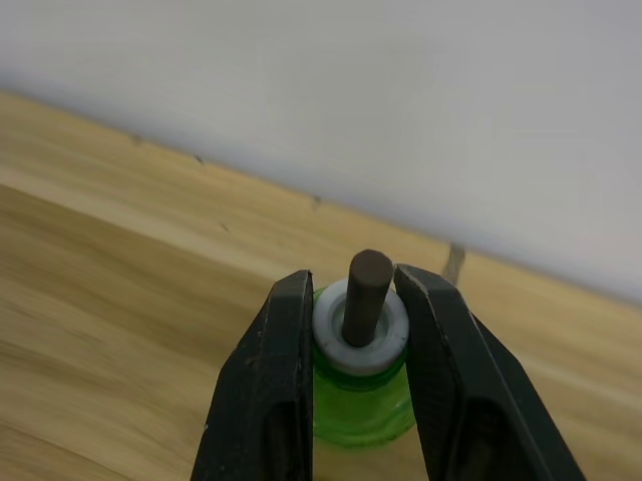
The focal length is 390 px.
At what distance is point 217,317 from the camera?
16.6 cm

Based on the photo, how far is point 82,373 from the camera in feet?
0.477

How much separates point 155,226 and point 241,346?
13.3 centimetres

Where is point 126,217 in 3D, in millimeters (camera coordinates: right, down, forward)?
(-92, -10, 185)

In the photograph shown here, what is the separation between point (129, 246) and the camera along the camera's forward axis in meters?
0.177

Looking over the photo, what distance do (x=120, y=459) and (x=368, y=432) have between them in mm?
91

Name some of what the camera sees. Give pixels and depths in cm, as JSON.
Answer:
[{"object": "liquid bottle", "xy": [361, 401], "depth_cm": 9.4}, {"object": "bare dark wick", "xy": [365, 291], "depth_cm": 7.2}]

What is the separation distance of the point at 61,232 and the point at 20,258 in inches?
0.72

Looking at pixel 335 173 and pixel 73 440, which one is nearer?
pixel 73 440

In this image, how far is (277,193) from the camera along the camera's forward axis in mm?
206

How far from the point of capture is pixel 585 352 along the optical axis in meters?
0.185

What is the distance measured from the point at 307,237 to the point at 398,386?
0.366ft

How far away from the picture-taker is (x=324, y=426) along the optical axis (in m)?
0.101

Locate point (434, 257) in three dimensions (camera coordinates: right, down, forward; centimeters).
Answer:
(5.8, 1.0, 20.2)

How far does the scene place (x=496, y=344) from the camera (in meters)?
0.069

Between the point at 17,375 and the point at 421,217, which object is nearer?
the point at 17,375

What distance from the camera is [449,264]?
199 mm
